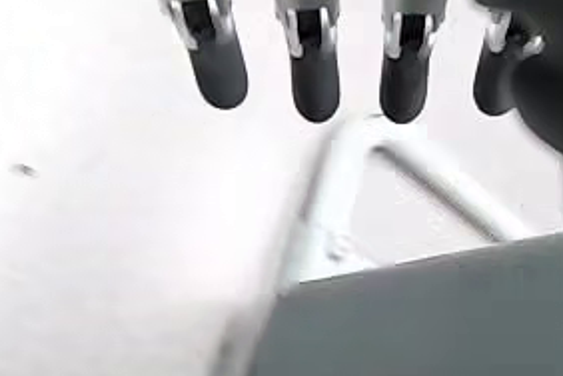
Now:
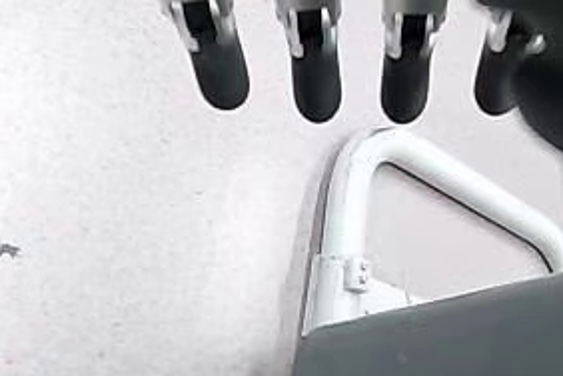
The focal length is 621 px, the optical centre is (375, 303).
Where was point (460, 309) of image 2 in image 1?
[432, 266]
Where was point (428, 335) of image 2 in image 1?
[400, 288]
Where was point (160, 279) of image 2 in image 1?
[154, 216]
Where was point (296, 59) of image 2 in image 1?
on the gripper
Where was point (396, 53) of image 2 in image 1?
on the gripper
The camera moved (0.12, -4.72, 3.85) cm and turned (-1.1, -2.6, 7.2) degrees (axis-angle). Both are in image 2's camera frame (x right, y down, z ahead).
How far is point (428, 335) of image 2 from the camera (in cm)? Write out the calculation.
Match in image 1: (400, 288)
Lens distortion: small
Corrected for the turn = (400, 288) rotated by (1.1, 2.6, -7.2) degrees = (425, 271)
Disparity in y = 271 - 335 = -64 px
Pixels from centre = 271 - 303 = -32 px
Depth = (focal length * move down - pixels from centre * move ahead) / disparity = (621 * (-4.72) - (-32) * 3.85) / (-64) = (-2931.12 - (-123.2)) / (-64) = -2807.92 / (-64) = 43.9 cm
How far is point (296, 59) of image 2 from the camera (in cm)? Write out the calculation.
Match in image 1: it moves with the camera, so can't triangulate
Estimated depth ~ 17.1 cm
